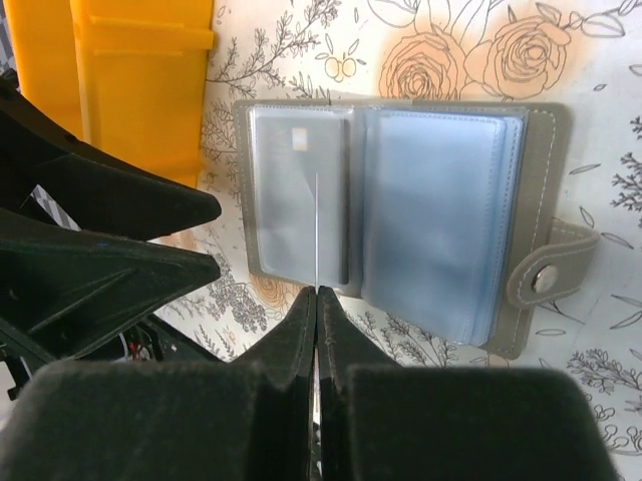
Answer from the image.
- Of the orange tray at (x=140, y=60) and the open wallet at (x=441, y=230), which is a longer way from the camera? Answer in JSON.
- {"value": "orange tray"}
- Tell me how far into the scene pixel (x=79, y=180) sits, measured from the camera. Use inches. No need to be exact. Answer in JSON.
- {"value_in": 8}
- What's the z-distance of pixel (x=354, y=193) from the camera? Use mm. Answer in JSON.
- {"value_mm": 191}
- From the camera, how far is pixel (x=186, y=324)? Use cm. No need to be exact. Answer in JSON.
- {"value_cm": 41}
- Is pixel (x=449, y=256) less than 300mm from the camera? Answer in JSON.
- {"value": true}
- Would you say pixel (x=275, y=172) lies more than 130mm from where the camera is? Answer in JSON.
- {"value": true}
